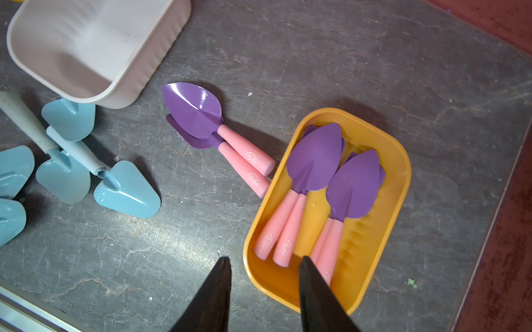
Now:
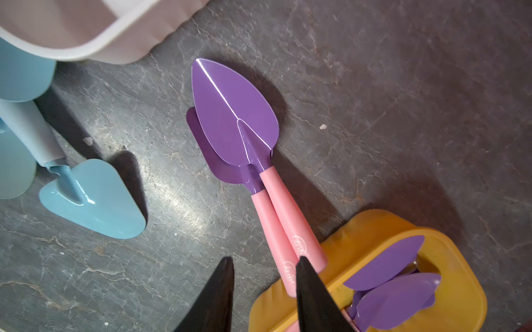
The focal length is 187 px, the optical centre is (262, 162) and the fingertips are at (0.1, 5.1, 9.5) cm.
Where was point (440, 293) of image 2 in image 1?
[384, 163]
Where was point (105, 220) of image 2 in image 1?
[134, 204]
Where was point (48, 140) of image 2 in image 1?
[95, 159]
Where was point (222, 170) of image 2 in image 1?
[197, 143]
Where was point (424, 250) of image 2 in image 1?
[355, 139]
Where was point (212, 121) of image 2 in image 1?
[182, 116]
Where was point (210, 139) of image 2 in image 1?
[184, 127]
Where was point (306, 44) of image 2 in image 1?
[220, 56]
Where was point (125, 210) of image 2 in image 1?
[146, 193]
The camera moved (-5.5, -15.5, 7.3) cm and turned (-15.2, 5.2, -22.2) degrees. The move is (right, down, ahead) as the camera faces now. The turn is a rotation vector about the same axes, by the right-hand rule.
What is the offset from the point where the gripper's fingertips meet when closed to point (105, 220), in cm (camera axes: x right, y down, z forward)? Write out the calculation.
Same point in image 1: (134, 204)
Lens distortion: small
Corrected for the turn = (134, 204) rotated by (15.2, -5.2, 22.2) degrees = (109, 97)
Shift in y = 97 - 220 = -123 px
Pixels from centre = 97 - 162 = -65 px
Depth = (focal length · move down - pixels from centre · move ahead) / shift = (187 · (-15.5) - (-65) · 7.3) / (-123) = (-2898.5 - (-474.5)) / (-123) = -2424 / (-123) = 19.7 cm
Right of the camera ≈ -16.6 cm
Down from the camera ≈ 5.8 cm
Offset = (right, down, depth) - fingertips = (-16.6, 5.8, 19.7) - (0.1, 5.1, 9.5) = (-16.7, 0.7, 10.2) cm
If I closed now, would that point be between the fingertips? no
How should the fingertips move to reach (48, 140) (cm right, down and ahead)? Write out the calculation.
Same point in image 1: (95, 159)
Lens distortion: small
Corrected for the turn = (95, 159) rotated by (15.2, -5.2, 22.2) degrees = (71, 25)
Shift in y = 25 - 140 = -115 px
Pixels from centre = 25 - 162 = -137 px
Depth = (focal length · move down - pixels from centre · move ahead) / shift = (187 · (-15.5) - (-137) · 7.3) / (-115) = (-2898.5 - (-1000.1)) / (-115) = -1898.4 / (-115) = 16.5 cm
Right of the camera = (x - centre x) · depth / focal length = (48 - 262) · 16.5 / 187 = -18.9 cm
Down from the camera = (y - centre y) · depth / focal length = (140 - 162) · 16.5 / 187 = -1.9 cm
Offset = (right, down, depth) - fingertips = (-18.9, -1.9, 16.5) - (0.1, 5.1, 9.5) = (-19.0, -7.0, 7.0) cm
If I closed now, would that point be between the fingertips? no
